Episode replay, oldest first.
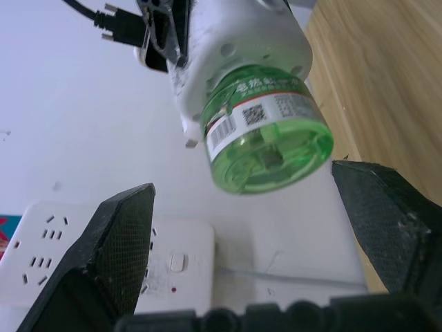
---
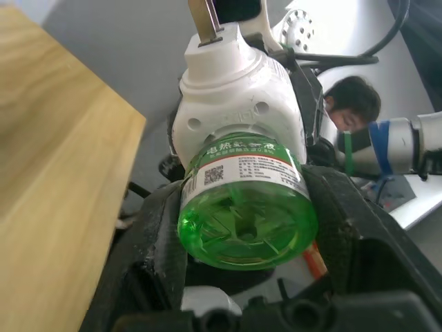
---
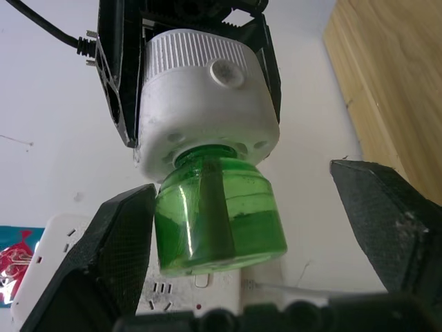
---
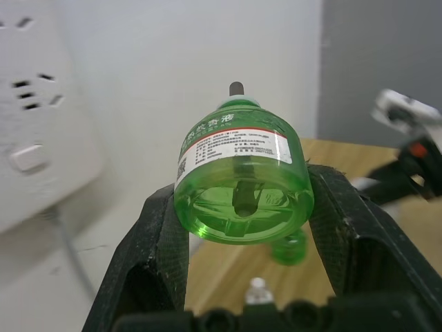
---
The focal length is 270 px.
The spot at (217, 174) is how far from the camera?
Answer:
Around 76 mm
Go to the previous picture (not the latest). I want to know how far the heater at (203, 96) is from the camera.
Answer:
Around 84 mm
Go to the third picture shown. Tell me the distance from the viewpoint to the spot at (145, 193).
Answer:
Around 88 mm
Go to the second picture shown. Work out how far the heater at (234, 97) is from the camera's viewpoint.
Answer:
Around 97 mm
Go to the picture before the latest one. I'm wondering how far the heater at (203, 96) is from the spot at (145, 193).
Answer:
Around 36 mm
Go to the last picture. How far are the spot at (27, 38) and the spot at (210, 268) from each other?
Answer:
Around 269 mm
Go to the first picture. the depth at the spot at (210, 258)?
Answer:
Around 271 mm
